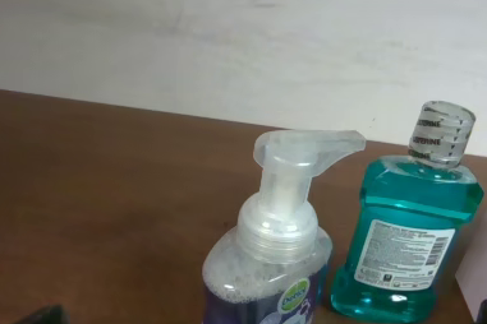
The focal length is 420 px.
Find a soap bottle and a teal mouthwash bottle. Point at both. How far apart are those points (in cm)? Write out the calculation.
Soap bottle: at (267, 259), depth ≈ 20.4 cm
Teal mouthwash bottle: at (421, 191), depth ≈ 25.6 cm
Difference in the image plane ≈ 9.9 cm
Depth difference = 25.6 - 20.4 = 5.2 cm
Straight-line distance = √(difference in the image plane² + depth difference²) = √(9.9² + 5.2²) = 11.2 cm
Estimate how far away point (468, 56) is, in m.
0.560
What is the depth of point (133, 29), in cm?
56.3
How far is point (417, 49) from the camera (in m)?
0.557
